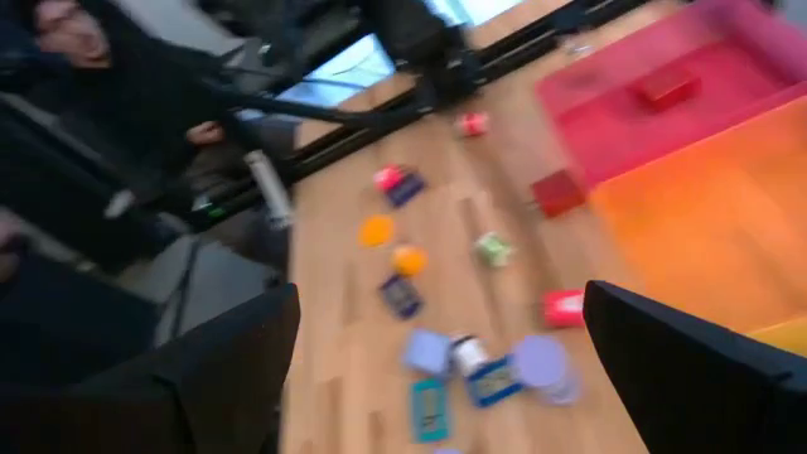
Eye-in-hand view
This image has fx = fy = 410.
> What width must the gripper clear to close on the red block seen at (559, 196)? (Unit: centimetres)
Approx. 5.3 centimetres
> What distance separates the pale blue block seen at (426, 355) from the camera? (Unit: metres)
Approx. 0.475 metres
